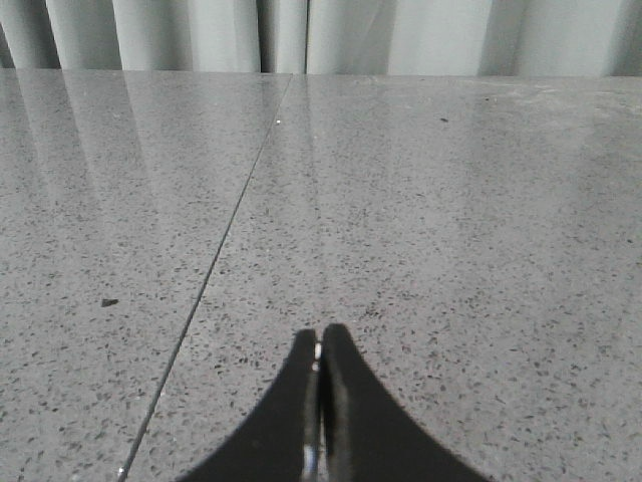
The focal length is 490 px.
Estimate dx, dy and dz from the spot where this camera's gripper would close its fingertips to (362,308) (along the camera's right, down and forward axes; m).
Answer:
(0.018, 0.006, 0.119)

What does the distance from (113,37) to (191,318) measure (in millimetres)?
596

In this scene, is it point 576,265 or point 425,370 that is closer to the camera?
point 425,370

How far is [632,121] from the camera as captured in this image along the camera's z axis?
48.9 centimetres

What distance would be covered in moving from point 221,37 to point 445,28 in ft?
0.953

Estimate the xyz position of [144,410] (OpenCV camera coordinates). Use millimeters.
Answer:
(-64, 67, 185)

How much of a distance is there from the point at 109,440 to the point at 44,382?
0.145 feet

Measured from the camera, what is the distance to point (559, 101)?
549 mm

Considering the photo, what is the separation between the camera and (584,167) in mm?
387

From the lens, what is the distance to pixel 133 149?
0.418 m

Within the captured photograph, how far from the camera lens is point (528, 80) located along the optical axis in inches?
24.78

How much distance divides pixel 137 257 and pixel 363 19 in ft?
1.611

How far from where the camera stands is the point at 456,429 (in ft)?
0.585

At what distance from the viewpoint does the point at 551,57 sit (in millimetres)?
657

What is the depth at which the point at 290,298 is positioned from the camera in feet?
0.796

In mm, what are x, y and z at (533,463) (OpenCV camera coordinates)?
(72, 78, 166)

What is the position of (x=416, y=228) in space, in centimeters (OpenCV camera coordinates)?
(6.1, -0.1, 30.2)

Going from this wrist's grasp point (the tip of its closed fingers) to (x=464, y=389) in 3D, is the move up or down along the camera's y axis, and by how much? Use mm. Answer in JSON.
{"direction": "down", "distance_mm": 30}

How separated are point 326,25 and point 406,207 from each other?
1.297ft

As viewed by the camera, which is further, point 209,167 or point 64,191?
point 209,167

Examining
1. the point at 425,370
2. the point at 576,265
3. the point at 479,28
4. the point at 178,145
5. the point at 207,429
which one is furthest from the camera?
the point at 479,28

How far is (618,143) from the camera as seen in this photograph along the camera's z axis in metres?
0.434

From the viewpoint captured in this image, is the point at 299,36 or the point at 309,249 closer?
the point at 309,249

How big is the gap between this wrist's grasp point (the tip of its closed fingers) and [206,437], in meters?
0.083

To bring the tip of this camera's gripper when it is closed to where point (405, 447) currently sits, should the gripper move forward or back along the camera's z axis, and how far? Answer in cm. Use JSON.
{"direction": "back", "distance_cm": 4.9}

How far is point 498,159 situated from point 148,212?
0.889 ft

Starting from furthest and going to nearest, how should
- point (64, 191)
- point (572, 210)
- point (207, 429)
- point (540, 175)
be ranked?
1. point (540, 175)
2. point (64, 191)
3. point (572, 210)
4. point (207, 429)
